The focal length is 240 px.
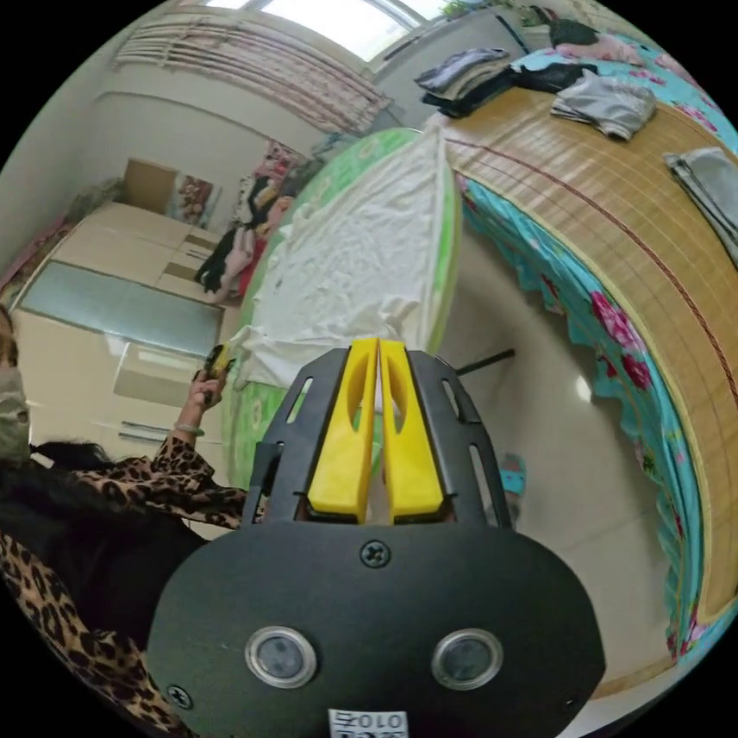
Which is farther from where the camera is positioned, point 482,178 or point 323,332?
point 482,178

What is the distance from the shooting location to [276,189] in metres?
1.517

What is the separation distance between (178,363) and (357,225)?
132.9cm

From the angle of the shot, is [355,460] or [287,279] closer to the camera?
[355,460]

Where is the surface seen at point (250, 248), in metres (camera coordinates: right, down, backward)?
(-0.790, -0.794, -1.376)

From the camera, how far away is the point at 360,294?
282 mm

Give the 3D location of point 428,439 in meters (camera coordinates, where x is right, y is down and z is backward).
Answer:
(0.019, 0.023, -0.075)

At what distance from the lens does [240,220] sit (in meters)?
1.599

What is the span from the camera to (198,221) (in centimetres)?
184.2

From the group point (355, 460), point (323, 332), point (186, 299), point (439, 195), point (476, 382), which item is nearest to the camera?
point (355, 460)

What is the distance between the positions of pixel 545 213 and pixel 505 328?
57.1 centimetres

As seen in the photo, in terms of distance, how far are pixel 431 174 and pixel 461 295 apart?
96.4 cm

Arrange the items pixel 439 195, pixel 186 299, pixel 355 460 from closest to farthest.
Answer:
pixel 355 460 < pixel 439 195 < pixel 186 299

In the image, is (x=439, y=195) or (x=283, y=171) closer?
(x=439, y=195)

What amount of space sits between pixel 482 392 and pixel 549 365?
11.59 inches

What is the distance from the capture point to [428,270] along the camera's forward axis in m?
0.199

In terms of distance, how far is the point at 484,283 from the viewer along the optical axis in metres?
1.002

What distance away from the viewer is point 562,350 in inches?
26.31

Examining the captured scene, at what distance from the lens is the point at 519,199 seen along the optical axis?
41.6 cm

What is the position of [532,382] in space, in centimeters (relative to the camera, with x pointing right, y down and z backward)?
(59.1, 4.6, -74.7)

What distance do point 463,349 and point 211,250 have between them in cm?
215.7

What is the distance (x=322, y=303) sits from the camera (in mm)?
360

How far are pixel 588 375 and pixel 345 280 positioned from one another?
79.5cm
